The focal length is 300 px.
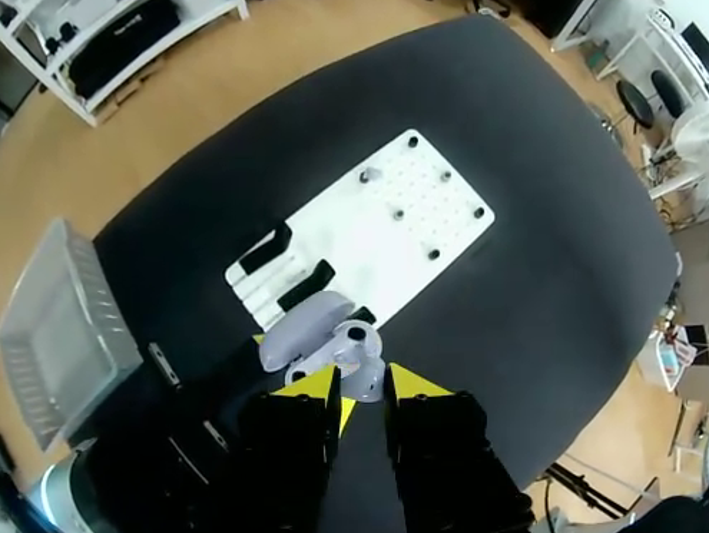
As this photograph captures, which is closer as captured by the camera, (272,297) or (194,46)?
(272,297)

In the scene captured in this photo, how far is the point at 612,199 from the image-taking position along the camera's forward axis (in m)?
0.363

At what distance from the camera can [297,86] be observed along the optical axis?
0.376 meters

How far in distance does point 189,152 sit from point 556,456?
688 mm

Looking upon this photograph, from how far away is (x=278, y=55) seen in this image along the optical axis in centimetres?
125.0

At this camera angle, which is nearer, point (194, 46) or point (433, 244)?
point (433, 244)

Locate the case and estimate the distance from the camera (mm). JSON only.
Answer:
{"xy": [302, 325], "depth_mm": 126}

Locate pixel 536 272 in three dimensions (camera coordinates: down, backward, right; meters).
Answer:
(0.010, -0.343, 0.235)

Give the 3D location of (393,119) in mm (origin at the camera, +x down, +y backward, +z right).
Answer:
(-196, -369, 49)

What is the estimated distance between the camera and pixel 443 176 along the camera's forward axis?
346 millimetres

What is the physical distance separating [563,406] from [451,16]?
2045 millimetres

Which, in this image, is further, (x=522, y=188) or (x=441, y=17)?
(x=441, y=17)

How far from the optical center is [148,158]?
1.165m

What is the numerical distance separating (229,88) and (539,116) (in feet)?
4.590

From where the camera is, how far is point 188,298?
13.03 inches

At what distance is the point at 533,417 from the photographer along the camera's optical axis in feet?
1.037

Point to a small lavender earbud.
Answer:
[367, 380]

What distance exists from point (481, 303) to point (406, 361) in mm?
114

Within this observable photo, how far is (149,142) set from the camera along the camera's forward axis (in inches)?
46.33
